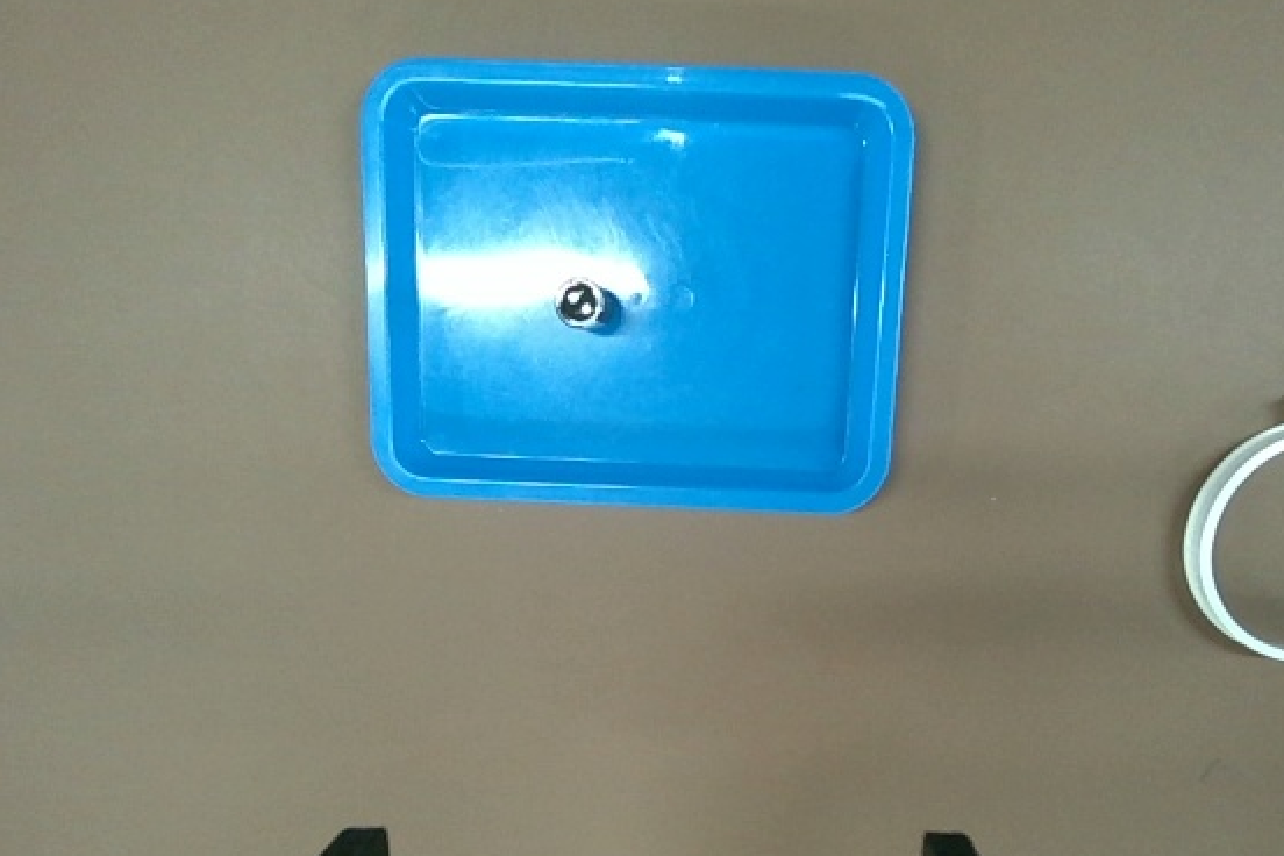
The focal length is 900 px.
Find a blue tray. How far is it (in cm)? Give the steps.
Location: (640, 266)
Edges: (369, 274), (901, 295)
Apparent size = √((901 − 369)² + (295 − 274)²) = 532 px
Actual size ≈ 33.1 cm
Distance from the camera = focal length × actual size / apparent size = 900 × 33.1 / 532 = 56.0 cm
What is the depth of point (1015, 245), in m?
0.573
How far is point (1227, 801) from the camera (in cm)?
65.3
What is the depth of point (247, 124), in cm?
56.2
